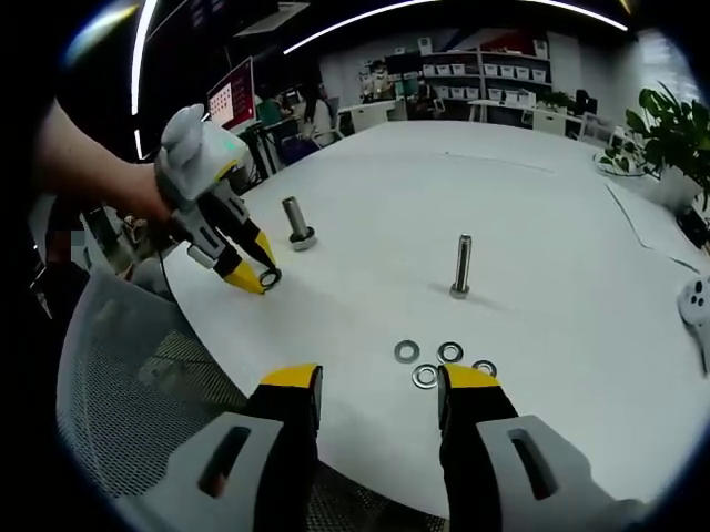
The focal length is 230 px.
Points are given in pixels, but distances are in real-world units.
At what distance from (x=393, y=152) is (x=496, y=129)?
52.0 centimetres

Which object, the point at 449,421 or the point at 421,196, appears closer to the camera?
the point at 449,421

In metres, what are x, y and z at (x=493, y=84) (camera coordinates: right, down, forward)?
(2.596, -3.812, 3.315)

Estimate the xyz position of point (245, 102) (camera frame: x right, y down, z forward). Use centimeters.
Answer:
(-40.0, -52.7, 54.3)

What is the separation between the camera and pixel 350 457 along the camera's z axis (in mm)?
113

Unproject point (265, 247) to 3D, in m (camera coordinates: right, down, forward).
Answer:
(-0.125, -0.021, 0.263)

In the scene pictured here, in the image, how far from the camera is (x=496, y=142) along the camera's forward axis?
1.822ft

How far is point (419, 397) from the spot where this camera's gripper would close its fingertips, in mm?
42

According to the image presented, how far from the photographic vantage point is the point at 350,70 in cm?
384.8

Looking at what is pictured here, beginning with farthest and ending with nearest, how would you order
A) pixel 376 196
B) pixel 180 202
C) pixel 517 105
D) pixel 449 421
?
pixel 517 105 → pixel 376 196 → pixel 180 202 → pixel 449 421

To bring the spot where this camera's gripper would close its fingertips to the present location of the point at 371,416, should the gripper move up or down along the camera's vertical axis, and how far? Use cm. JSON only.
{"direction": "down", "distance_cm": 4.6}

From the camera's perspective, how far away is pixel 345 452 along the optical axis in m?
0.116

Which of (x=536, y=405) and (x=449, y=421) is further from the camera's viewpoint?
(x=536, y=405)

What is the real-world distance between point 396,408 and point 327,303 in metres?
0.119

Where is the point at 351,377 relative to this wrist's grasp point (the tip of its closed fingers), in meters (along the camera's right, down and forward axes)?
(-0.025, 0.027, 0.032)

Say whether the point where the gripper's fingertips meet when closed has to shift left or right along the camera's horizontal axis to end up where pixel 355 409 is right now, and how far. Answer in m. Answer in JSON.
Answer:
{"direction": "left", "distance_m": 0.021}

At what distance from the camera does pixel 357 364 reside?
167 mm

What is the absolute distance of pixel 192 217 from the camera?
173 mm

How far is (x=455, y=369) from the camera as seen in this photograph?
3.80 inches

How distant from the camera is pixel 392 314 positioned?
7.75 inches

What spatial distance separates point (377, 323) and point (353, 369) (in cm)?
4.6

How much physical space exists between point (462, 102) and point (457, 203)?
17.457ft

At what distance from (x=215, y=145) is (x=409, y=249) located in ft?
0.725

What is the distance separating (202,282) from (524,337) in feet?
1.339

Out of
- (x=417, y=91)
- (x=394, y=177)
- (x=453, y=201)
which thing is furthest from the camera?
(x=417, y=91)

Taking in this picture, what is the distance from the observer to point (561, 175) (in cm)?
34.8

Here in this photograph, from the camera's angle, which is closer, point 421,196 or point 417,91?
point 421,196
